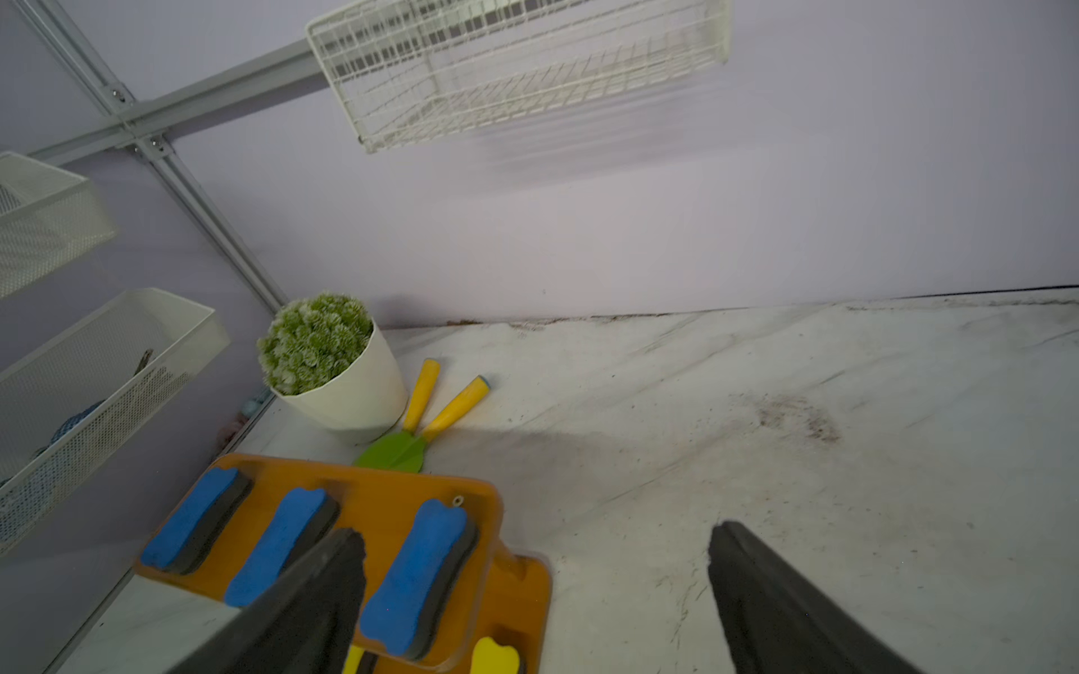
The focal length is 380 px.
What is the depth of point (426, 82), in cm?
38.3
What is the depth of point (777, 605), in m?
0.071
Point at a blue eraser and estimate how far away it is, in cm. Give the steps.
Location: (402, 611)
Edges: (390, 566), (449, 591)
Apparent size = sqrt((449 - 390)**2 + (591 - 566)**2) = 64 px
True size ~ 3.6 cm
Distance from the camera = focal length * true size / apparent size = 380 * 3.6 / 64 = 21.4 cm
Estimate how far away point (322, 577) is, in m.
0.078
